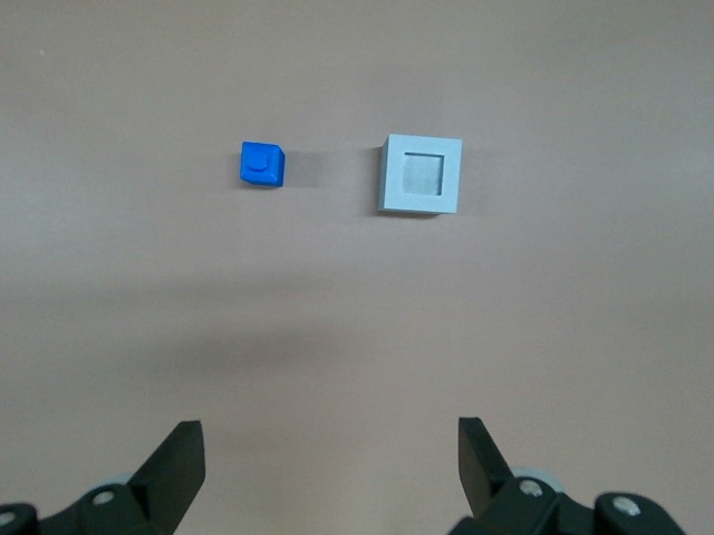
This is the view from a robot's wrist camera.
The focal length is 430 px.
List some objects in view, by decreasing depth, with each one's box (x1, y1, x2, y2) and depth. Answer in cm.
1. light blue square block: [379, 134, 463, 214], 53.3 cm
2. blue cube: [240, 142, 286, 187], 51.3 cm

